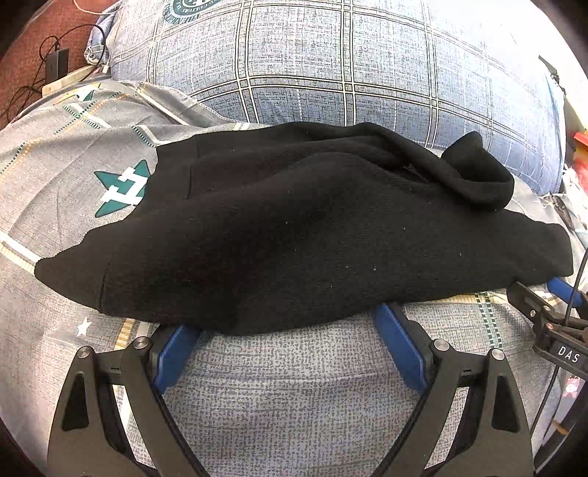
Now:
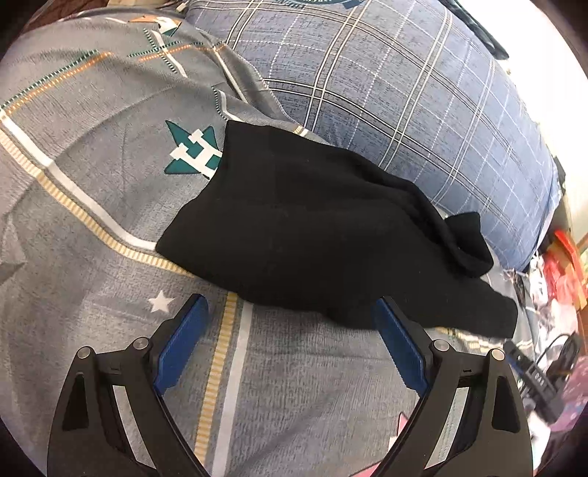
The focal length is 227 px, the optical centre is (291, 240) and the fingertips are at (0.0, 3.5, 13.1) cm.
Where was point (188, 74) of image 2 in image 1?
[111, 124]
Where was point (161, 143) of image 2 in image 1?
[90, 193]
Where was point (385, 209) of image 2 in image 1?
[328, 163]
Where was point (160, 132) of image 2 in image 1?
[89, 183]
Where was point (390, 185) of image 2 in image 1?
[345, 135]
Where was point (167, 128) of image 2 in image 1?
[96, 178]
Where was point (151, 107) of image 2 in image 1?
[79, 166]
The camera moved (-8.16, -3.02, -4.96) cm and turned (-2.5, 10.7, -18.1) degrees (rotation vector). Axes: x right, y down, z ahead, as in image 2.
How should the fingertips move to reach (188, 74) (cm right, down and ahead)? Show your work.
Same point in image 1: (111, 124)
Lens distortion: too large to triangulate
Depth ≈ 18.7 cm
Right of the camera ≈ -11.7 cm
Down from the camera ≈ -18.9 cm
From the fingertips = (right, down, depth) - fingertips = (-11.7, -18.9, 18.7) - (0.0, 3.5, 13.1) = (-11.7, -22.4, 5.6) cm
Between the fingers? no
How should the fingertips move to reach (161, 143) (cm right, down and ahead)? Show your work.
Same point in image 1: (90, 193)
Lens distortion: too large to triangulate
Depth ≈ 16.3 cm
Right of the camera ≈ -11.5 cm
Down from the camera ≈ -8.6 cm
From the fingertips = (right, down, depth) - fingertips = (-11.5, -8.6, 16.3) - (0.0, 3.5, 13.1) = (-11.5, -12.1, 3.2) cm
Between the fingers? no
